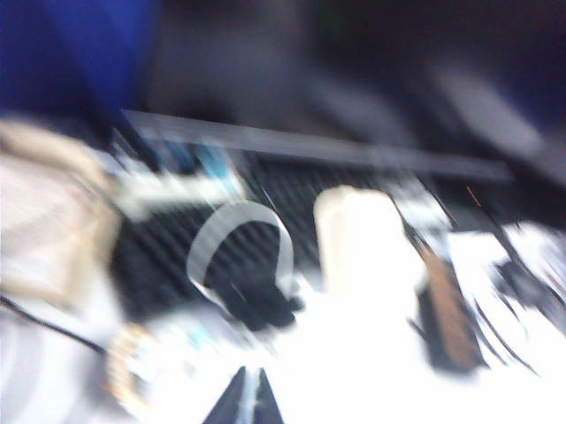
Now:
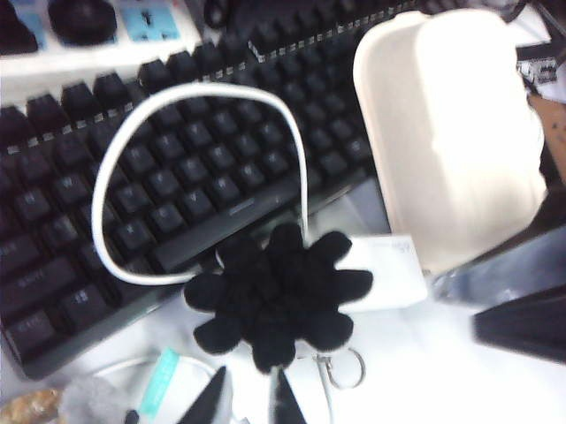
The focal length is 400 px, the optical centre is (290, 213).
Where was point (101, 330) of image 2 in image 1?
[172, 305]
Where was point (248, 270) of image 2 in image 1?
[247, 291]
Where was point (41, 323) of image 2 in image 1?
[148, 293]
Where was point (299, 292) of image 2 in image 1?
[271, 305]
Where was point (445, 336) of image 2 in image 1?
[347, 362]
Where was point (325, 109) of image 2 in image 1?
[297, 227]
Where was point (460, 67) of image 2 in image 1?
[365, 216]
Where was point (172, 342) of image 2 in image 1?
[198, 326]
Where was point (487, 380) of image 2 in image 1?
[368, 392]
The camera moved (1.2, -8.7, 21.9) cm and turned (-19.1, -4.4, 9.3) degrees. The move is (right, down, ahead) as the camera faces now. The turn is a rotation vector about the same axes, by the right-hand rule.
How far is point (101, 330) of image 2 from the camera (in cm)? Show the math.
Same point in image 1: (172, 305)
Lens distortion: small
With the camera's turn undone = (172, 305) rotated by (19.1, 4.4, -9.3) degrees = (212, 185)
Disparity in y = 185 - 330 = -145 px
Pixels from centre = 185 - 213 = -28 px
Depth = (focal length × move down - pixels from centre × move ahead) / disparity = (400 × (-8.7) - (-28) × 21.9) / (-145) = (-3480 - (-613.2)) / (-145) = -2866.8 / (-145) = 19.8 cm
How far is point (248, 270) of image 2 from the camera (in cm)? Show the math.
Same point in image 1: (247, 291)
Lens distortion: small
With the camera's turn undone = (247, 291) rotated by (19.1, 4.4, -9.3) degrees = (280, 160)
Disparity in y = 160 - 270 = -110 px
Pixels from centre = 160 - 213 = -53 px
Depth = (focal length × move down - pixels from centre × move ahead) / disparity = (400 × (-8.7) - (-53) × 21.9) / (-110) = (-3480 - (-1160.7)) / (-110) = -2319.3 / (-110) = 21.1 cm
